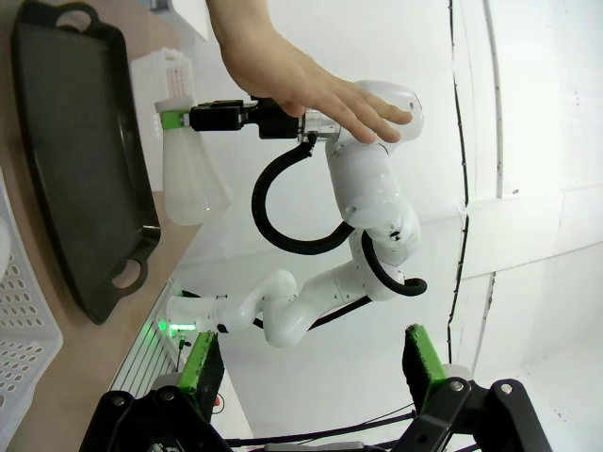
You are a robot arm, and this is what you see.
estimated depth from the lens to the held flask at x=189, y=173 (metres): 0.43
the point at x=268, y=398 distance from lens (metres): 2.37
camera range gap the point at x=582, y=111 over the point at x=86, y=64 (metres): 1.21
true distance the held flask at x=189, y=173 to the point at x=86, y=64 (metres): 0.24
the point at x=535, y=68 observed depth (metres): 1.51
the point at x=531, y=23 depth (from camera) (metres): 1.39
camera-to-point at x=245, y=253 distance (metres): 2.00
